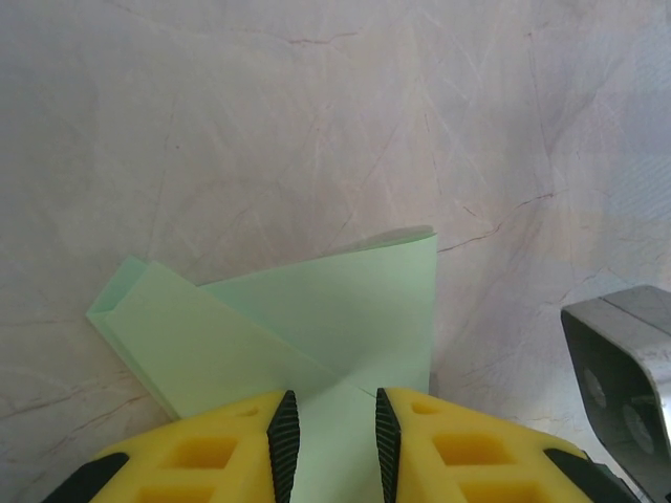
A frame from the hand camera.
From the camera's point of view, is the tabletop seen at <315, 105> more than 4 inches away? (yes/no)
No
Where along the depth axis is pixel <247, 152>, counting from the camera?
2.9 inches
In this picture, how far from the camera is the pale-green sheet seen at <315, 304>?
3.6 inches
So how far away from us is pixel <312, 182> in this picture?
3.3 inches
